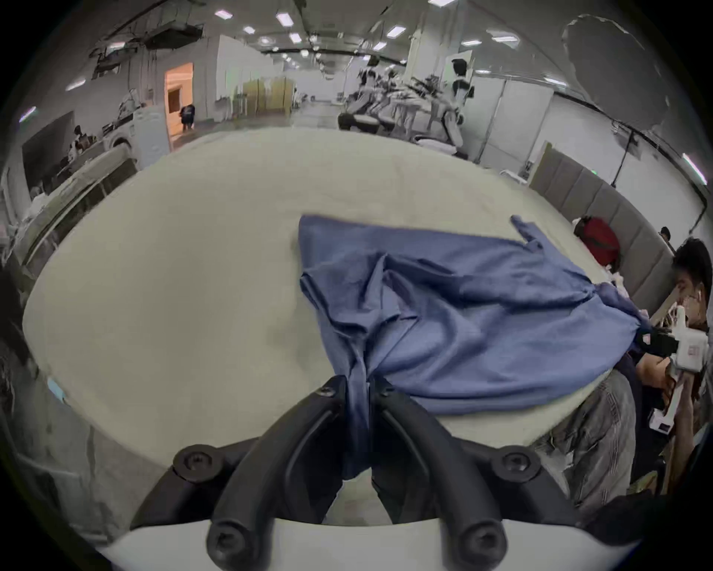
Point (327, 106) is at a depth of 5.11 m.
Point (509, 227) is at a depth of 0.38 m.
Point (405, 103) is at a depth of 2.85 m.
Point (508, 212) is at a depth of 0.46 m.
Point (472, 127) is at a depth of 2.66 m.
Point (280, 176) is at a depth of 0.34 m.
